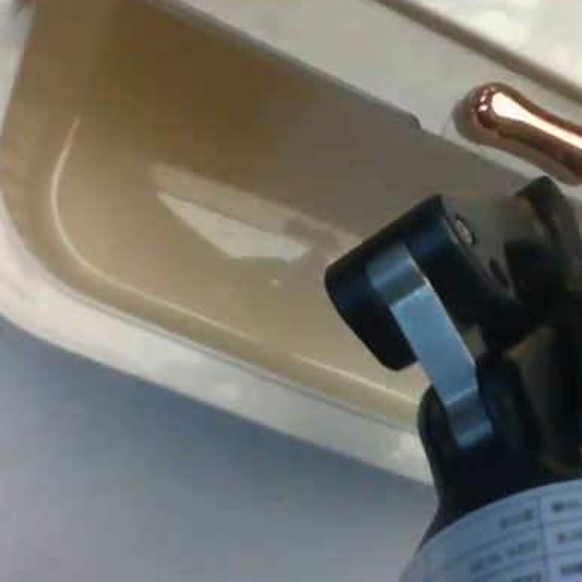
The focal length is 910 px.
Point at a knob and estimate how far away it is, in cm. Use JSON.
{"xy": [545, 134], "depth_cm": 25.4}
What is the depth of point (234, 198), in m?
0.472
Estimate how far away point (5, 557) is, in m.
0.462
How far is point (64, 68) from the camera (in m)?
0.406
